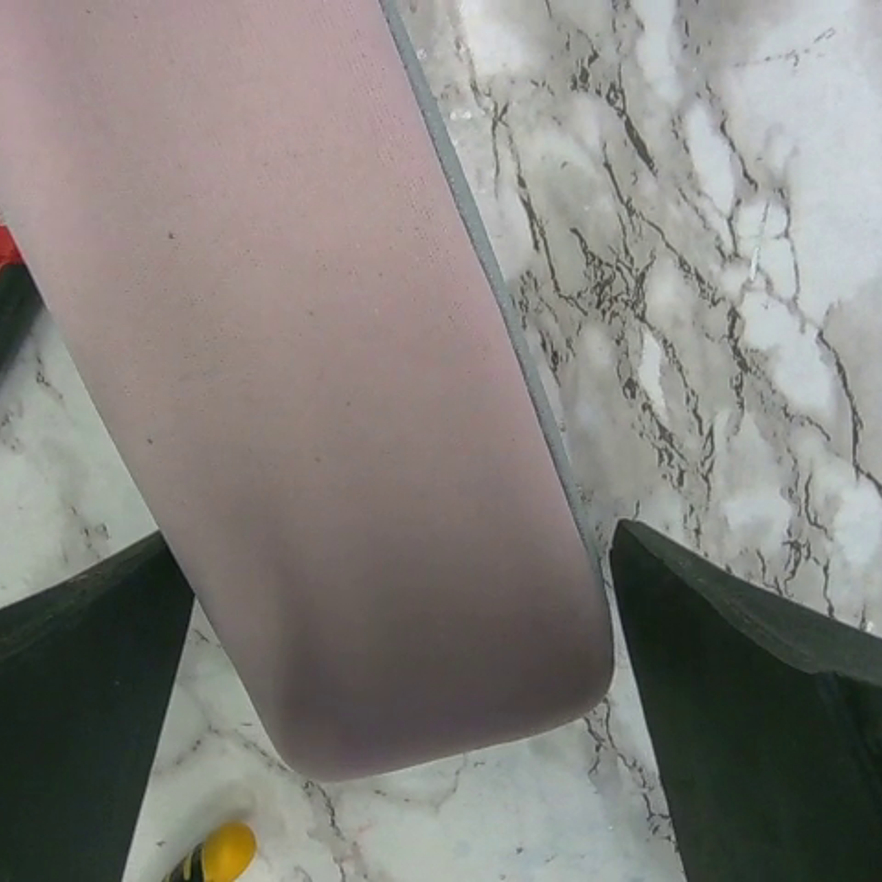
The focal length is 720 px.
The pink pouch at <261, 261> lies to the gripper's left.
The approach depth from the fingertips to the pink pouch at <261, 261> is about 0.3 in.
